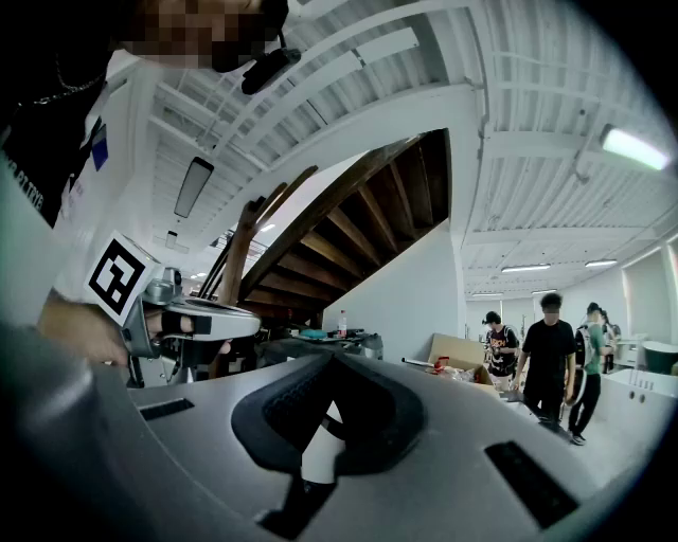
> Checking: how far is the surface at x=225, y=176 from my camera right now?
1.37 m
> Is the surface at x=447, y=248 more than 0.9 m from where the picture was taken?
yes
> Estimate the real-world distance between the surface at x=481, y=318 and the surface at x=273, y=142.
7.64 m
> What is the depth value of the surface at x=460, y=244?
2.00 m
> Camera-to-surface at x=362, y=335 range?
1.56 m
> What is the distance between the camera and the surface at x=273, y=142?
1.09 m
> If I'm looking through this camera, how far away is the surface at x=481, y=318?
4.78 m
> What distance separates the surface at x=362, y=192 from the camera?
1.06 m
